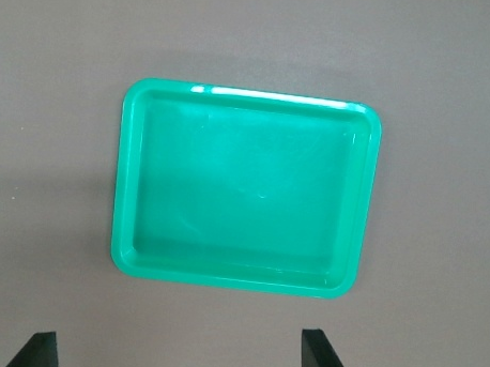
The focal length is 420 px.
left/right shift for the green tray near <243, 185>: 6.4 centimeters to the right.
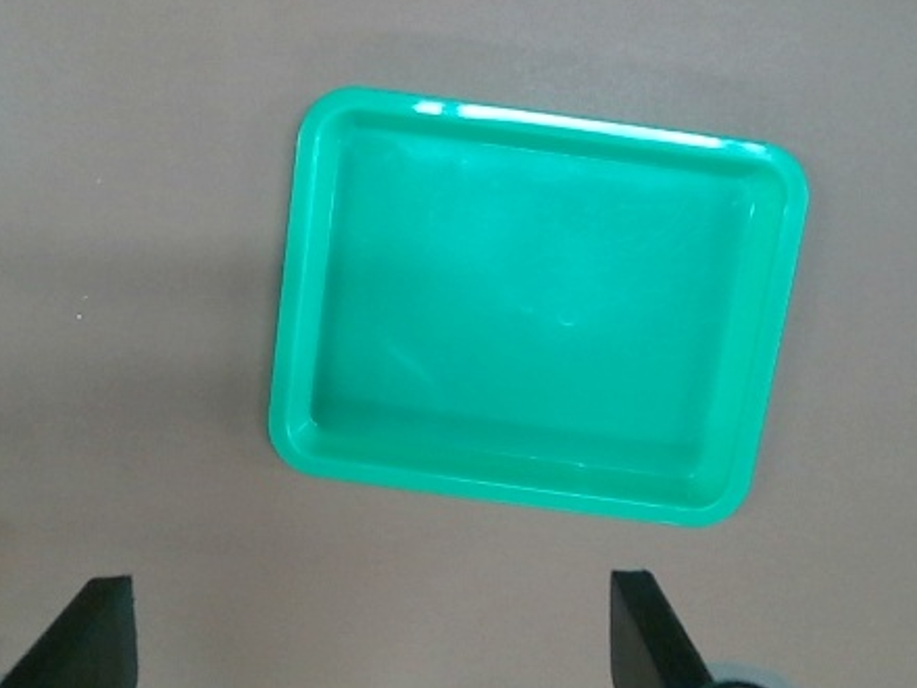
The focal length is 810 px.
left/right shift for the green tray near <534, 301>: 8.9 centimeters to the right.
